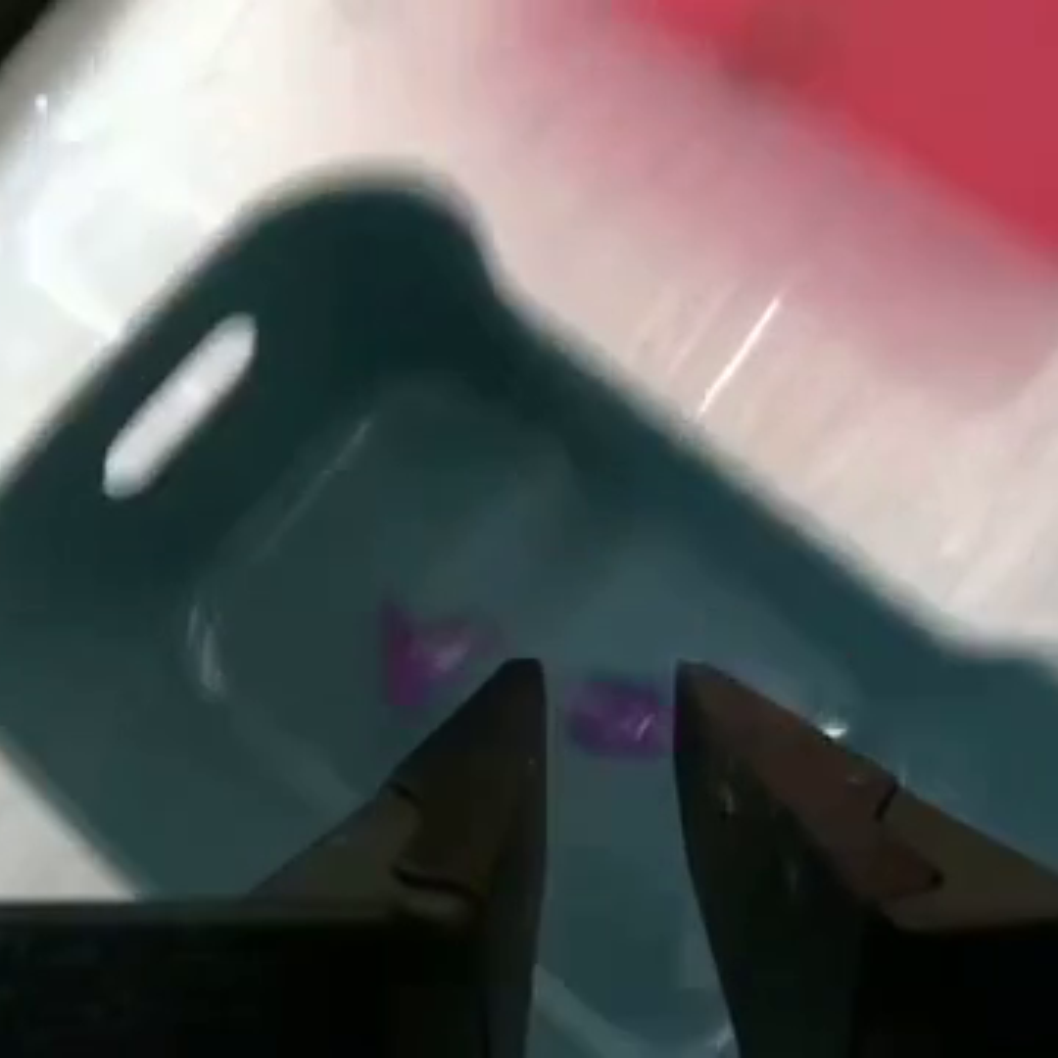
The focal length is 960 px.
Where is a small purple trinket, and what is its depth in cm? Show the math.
Location: (618, 715)
Opposite edges: (620, 680), (620, 756)
Span in the image = 756 - 680 = 76 px
Real span ≈ 1.4 cm
Depth = focal length * real span / span in the image = 960 * 1.4 / 76 = 17.7 cm
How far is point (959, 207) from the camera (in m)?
0.20
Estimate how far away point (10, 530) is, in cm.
14.0
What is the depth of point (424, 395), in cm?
19.4
